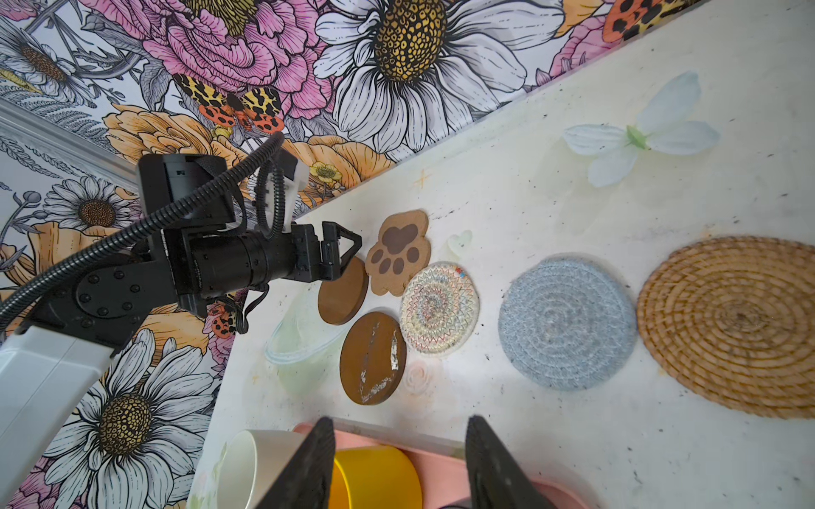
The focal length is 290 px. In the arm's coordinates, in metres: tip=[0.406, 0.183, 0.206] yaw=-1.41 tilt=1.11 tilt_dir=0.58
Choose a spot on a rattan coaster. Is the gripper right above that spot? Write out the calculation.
Rattan coaster: pixel (726, 308)
Spot straight below the gripper: (552, 431)
Error right in the image ≈ 0.125 m
Error up in the image ≈ 0.067 m
Image right, in the arm's axes = (cos(yaw), sin(yaw)) = (cos(-1.41), sin(-1.41)) = (0.160, -0.987)
Image up, in the arm's axes = (-sin(yaw), cos(yaw)) = (0.987, 0.160)
Move = error right × image right + error up × image up = 0.125 × (0.160, -0.987) + 0.067 × (0.987, 0.160) = (0.086, -0.113) m
Goal = tip + move = (0.406, 0.183) + (0.086, -0.113) = (0.492, 0.070) m
Distance to move = √(0.086² + (-0.113)²) = 0.142 m
Lined up (within 0.02 m)? 0.142 ≥ 0.02, so no
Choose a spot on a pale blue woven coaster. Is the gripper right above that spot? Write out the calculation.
Pale blue woven coaster: pixel (567, 319)
Spot straight below the gripper: (552, 431)
Error right in the image ≈ 0.033 m
Error up in the image ≈ 0.079 m
Image right, in the arm's axes = (cos(yaw), sin(yaw)) = (cos(-1.41), sin(-1.41)) = (0.160, -0.987)
Image up, in the arm's axes = (-sin(yaw), cos(yaw)) = (0.987, 0.160)
Move = error right × image right + error up × image up = 0.033 × (0.160, -0.987) + 0.079 × (0.987, 0.160) = (0.083, -0.020) m
Goal = tip + move = (0.406, 0.183) + (0.083, -0.020) = (0.489, 0.163) m
Distance to move = √(0.083² + (-0.020)²) = 0.085 m
Lined up (within 0.02 m)? 0.085 ≥ 0.02, so no
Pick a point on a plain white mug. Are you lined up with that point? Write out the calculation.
Plain white mug: pixel (261, 449)
Spot straight below the gripper: (552, 431)
Error right in the image ≈ -0.261 m
Error up in the image ≈ -0.014 m
Image right, in the arm's axes = (cos(yaw), sin(yaw)) = (cos(-1.41), sin(-1.41)) = (0.160, -0.987)
Image up, in the arm's axes = (-sin(yaw), cos(yaw)) = (0.987, 0.160)
Move = error right × image right + error up × image up = -0.261 × (0.160, -0.987) + (-0.014) × (0.987, 0.160) = (-0.056, 0.255) m
Goal = tip + move = (0.406, 0.183) + (-0.056, 0.255) = (0.350, 0.438) m
Distance to move = √((-0.056)² + 0.255²) = 0.261 m
Lined up (within 0.02 m)? 0.261 ≥ 0.02, so no
